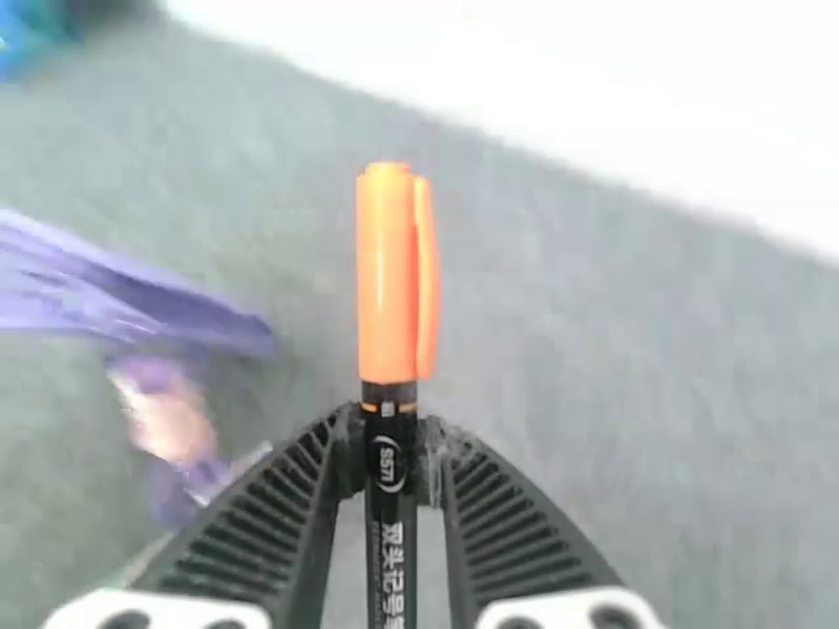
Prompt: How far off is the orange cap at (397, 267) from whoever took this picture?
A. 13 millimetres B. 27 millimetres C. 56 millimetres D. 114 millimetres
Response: D

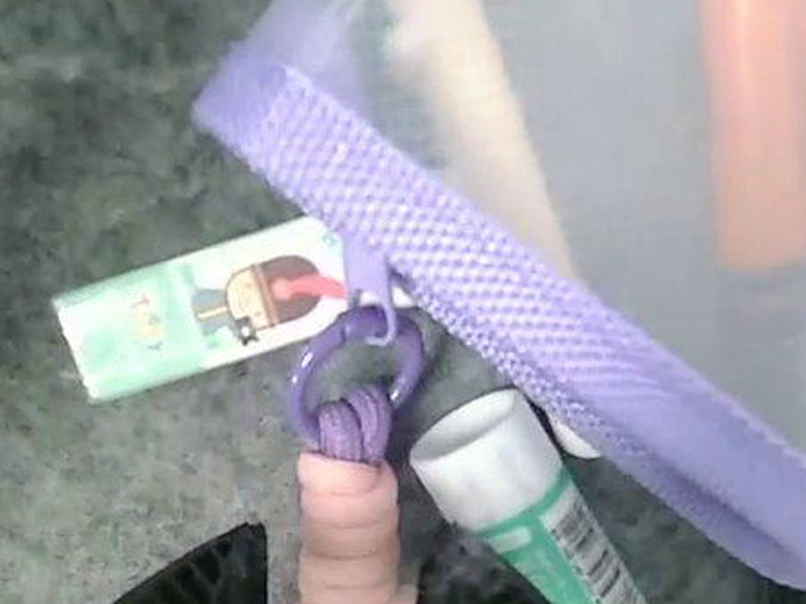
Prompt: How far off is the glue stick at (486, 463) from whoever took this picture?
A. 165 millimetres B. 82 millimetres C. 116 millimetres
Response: C

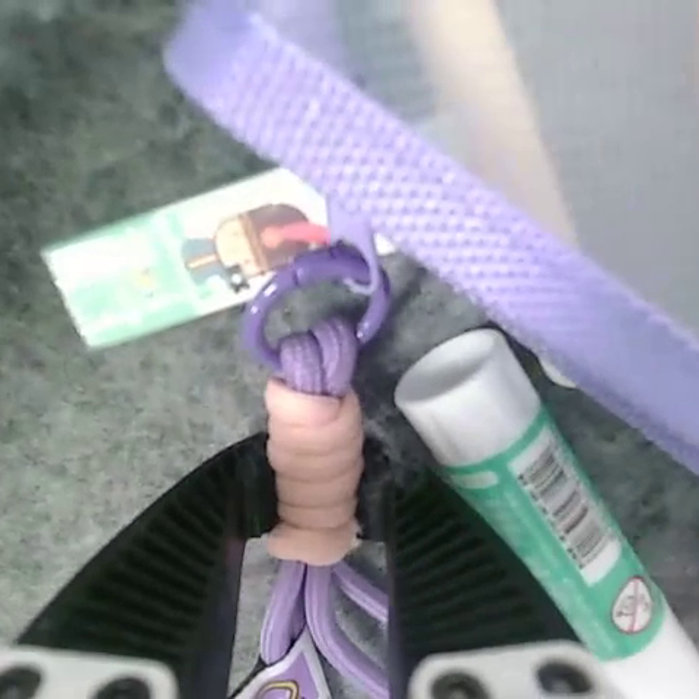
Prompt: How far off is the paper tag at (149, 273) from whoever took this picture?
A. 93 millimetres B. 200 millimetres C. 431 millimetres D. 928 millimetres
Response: A

